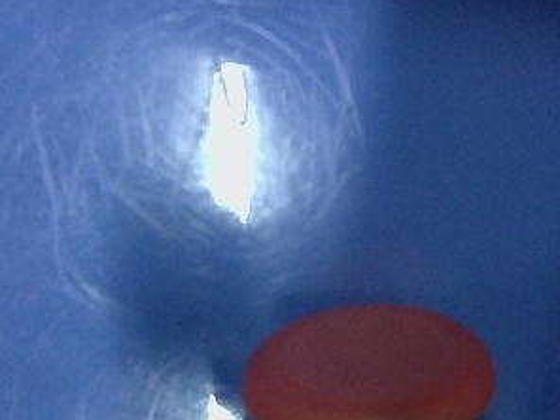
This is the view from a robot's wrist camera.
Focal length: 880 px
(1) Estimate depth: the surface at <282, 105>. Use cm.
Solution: 14.3
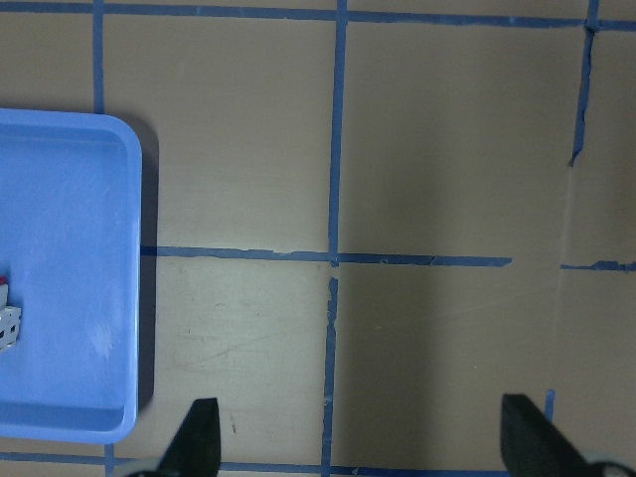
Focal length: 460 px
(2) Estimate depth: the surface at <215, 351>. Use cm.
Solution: 49.6
